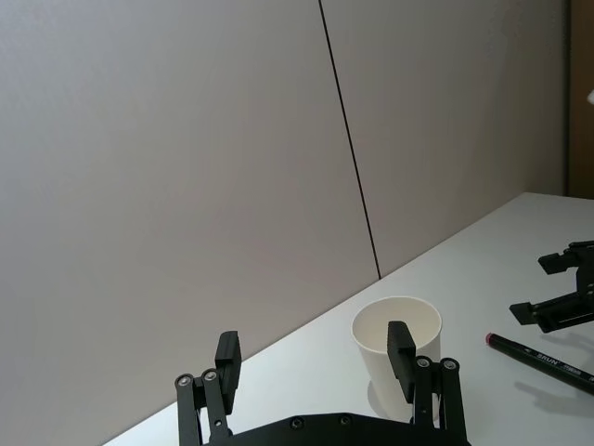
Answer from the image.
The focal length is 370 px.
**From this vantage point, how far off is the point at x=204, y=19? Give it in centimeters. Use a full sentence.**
The distance between the lens and the point at x=204, y=19 is 42.9 cm.

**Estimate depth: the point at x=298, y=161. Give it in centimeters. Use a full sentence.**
Seen from the camera, the point at x=298, y=161 lies at a depth of 52.7 cm.

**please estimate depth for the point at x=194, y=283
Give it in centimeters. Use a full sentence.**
The distance from the camera to the point at x=194, y=283 is 48.2 cm.

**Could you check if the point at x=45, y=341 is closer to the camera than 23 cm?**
nope

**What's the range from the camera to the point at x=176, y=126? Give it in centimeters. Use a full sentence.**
The camera sees the point at x=176, y=126 at a depth of 43.6 cm.

